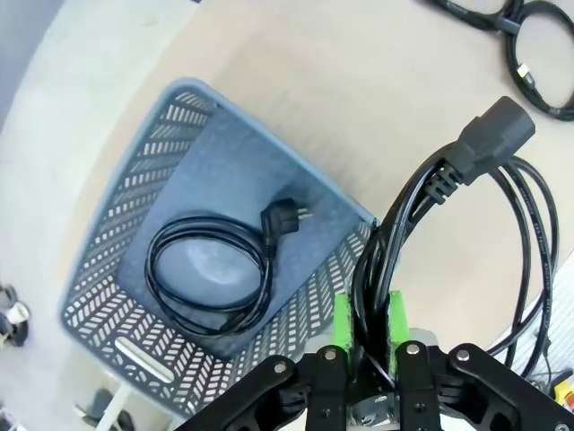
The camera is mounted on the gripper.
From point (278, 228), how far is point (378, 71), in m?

0.202 m

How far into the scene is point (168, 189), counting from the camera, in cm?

36.0 cm

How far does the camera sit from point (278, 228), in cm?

32.6 cm

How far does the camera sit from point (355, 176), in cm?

35.0 cm

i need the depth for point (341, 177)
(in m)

0.351 m

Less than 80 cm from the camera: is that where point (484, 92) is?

Yes

